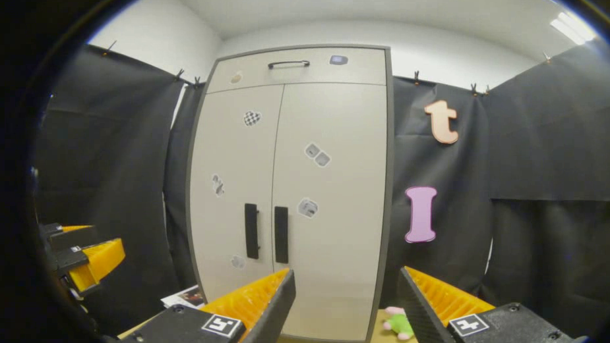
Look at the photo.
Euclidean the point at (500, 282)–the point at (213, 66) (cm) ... 169
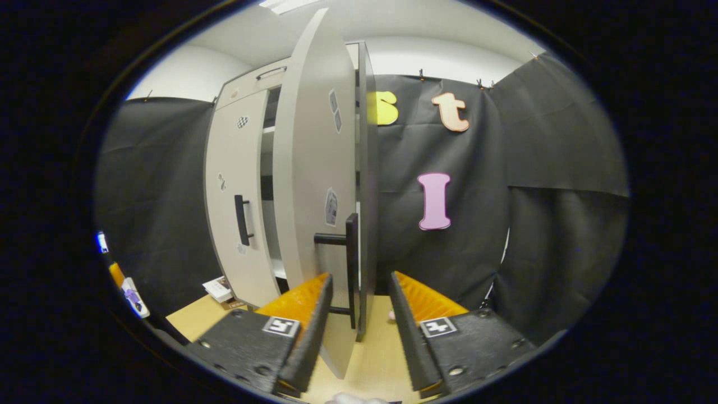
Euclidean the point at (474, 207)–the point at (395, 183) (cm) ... 45
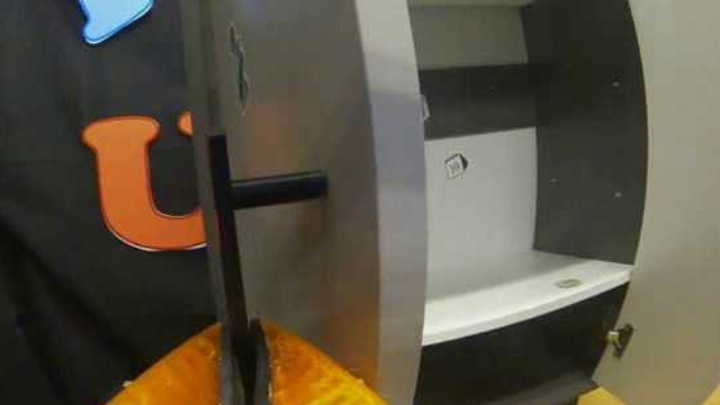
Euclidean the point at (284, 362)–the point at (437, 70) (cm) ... 53
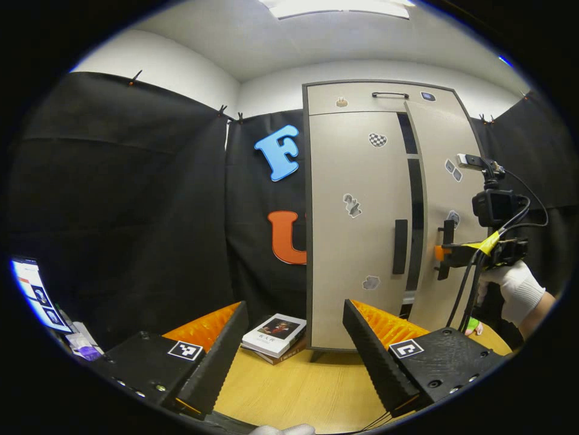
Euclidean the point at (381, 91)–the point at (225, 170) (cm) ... 91
